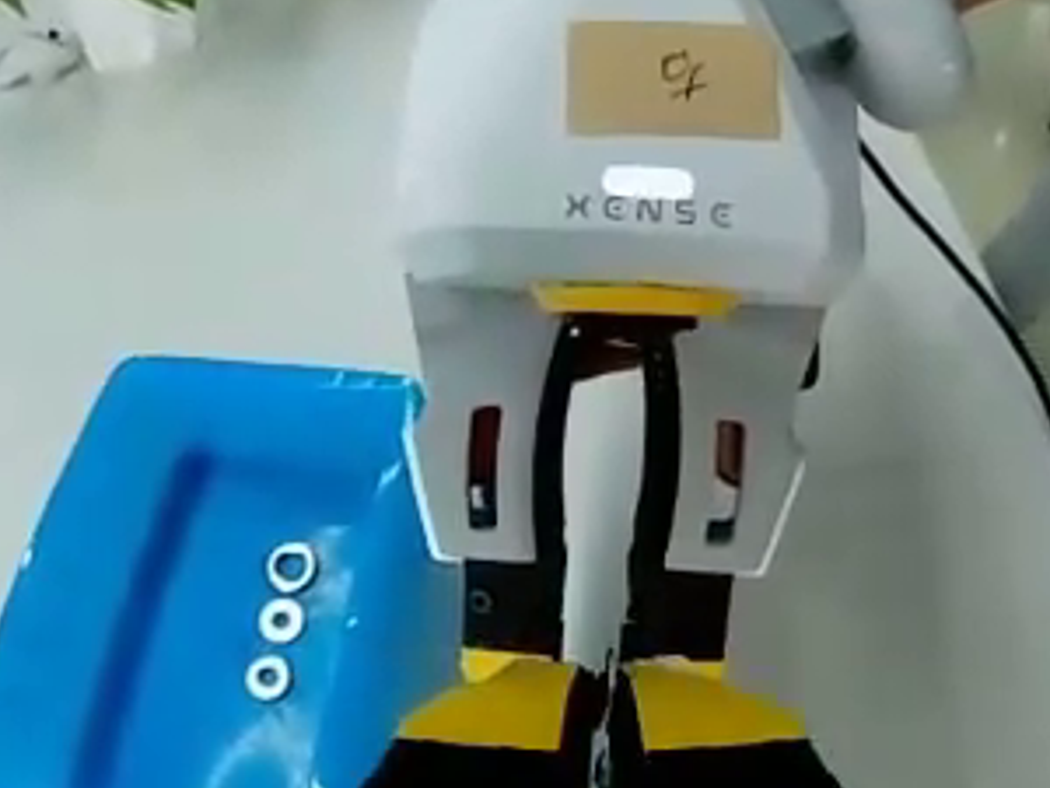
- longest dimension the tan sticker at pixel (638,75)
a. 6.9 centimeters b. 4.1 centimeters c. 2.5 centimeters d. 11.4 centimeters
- c
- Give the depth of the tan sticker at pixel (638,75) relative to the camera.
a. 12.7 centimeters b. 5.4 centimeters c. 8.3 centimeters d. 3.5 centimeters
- c
